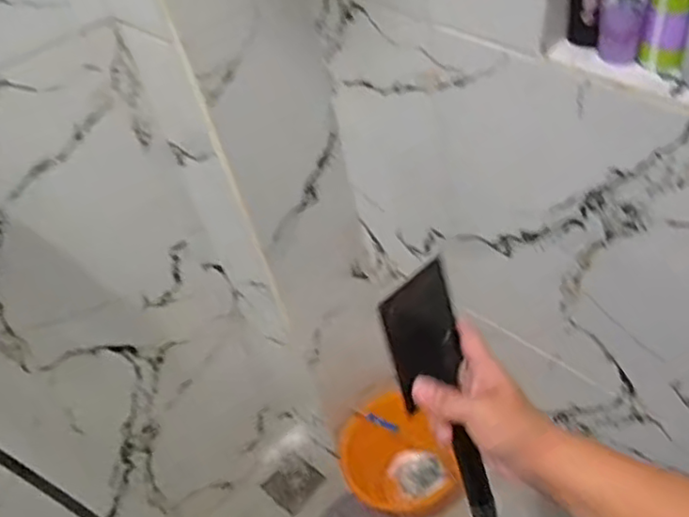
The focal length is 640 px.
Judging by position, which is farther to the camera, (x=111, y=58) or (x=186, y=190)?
(x=186, y=190)

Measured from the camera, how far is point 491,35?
691 mm

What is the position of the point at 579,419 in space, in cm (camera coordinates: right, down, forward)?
(40.3, 27.5, 103.8)

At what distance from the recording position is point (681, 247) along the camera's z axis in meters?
0.662

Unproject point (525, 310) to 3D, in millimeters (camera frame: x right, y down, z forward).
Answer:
(281, 80, 953)

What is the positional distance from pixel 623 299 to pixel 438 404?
0.436 meters

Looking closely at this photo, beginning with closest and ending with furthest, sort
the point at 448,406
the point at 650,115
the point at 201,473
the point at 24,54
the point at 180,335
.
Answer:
the point at 448,406 → the point at 650,115 → the point at 24,54 → the point at 180,335 → the point at 201,473

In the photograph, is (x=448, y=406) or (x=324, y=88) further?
(x=324, y=88)

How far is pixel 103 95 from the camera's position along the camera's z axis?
899 mm

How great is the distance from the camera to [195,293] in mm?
1151

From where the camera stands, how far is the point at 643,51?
1.968ft

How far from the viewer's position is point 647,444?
934mm

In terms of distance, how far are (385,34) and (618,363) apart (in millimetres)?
551

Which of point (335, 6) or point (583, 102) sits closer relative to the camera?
point (583, 102)

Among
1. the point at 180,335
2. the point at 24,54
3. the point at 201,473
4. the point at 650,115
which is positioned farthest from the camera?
the point at 201,473

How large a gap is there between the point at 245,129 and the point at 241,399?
0.748 m

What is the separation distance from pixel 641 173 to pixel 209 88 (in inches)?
20.85

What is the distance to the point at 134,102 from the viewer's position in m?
0.930

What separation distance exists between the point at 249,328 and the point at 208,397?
0.257 meters

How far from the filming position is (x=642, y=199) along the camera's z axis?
665mm

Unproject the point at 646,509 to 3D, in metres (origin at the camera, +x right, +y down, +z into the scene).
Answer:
(0.200, 0.167, 0.394)

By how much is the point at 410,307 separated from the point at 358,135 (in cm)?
57.8

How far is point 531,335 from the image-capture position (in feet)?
3.235
